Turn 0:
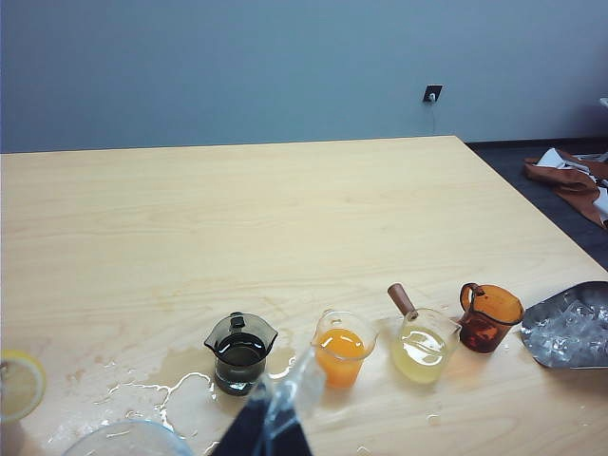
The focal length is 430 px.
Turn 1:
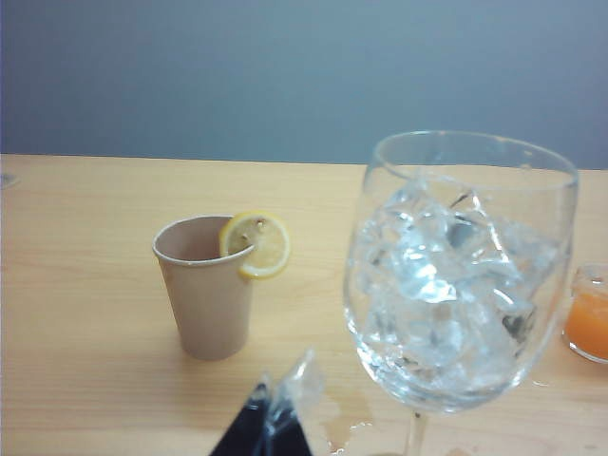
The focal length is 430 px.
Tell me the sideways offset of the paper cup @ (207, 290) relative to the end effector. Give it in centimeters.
Left: 6 centimeters
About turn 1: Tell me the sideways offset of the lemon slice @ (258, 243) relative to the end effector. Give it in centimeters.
Left: 3 centimeters
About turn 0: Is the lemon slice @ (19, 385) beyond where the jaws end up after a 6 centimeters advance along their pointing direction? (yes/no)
Yes
